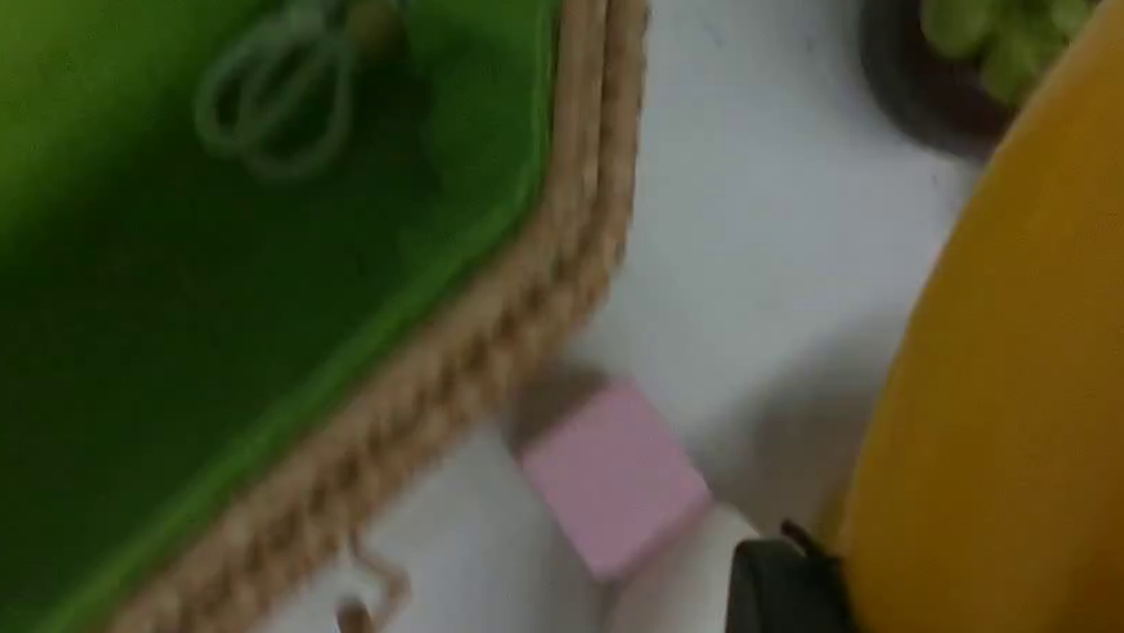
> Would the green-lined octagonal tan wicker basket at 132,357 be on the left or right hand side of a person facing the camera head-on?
right
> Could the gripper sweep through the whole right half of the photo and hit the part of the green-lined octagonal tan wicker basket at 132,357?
no
